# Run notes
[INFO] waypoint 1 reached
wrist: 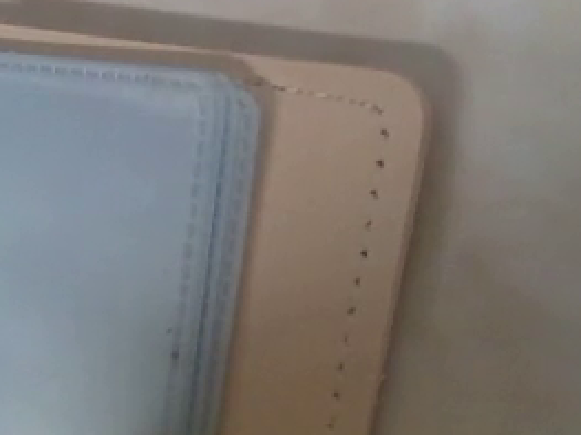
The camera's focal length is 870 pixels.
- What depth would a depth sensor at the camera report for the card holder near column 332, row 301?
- 3.5 inches.
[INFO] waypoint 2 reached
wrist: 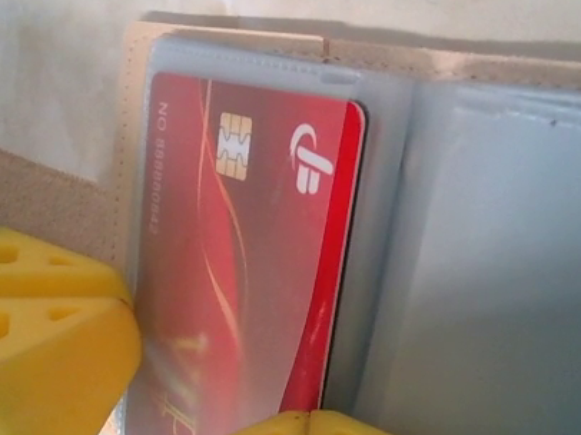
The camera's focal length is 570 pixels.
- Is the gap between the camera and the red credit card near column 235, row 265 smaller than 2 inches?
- No.
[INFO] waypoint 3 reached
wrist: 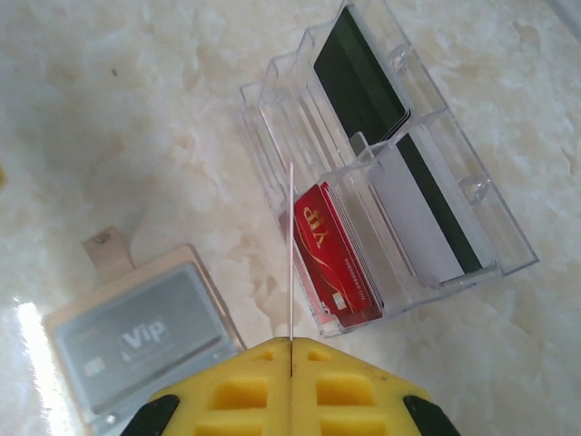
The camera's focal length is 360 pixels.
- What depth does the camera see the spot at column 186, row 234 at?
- 10.4 inches.
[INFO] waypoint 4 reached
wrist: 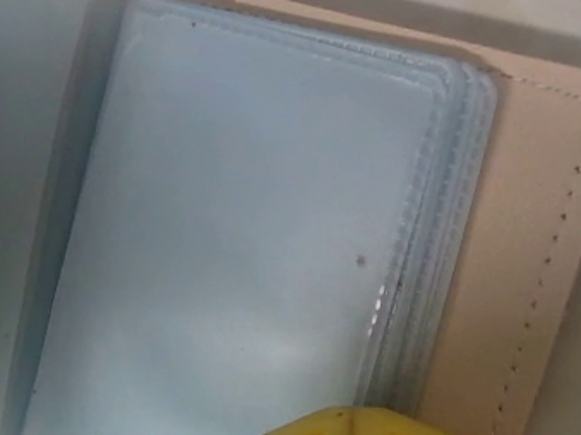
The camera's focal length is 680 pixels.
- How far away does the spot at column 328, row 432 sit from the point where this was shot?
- 3.3 inches.
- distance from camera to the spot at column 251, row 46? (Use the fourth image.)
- 3.8 inches.
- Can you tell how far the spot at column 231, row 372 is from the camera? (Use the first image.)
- 3.6 inches.
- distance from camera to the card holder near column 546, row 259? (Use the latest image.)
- 3.4 inches.
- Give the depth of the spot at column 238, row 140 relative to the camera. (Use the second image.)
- 3.9 inches.
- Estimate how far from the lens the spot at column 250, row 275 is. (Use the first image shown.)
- 3.5 inches.
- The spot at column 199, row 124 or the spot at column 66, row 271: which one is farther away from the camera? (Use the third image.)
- The spot at column 199, row 124.
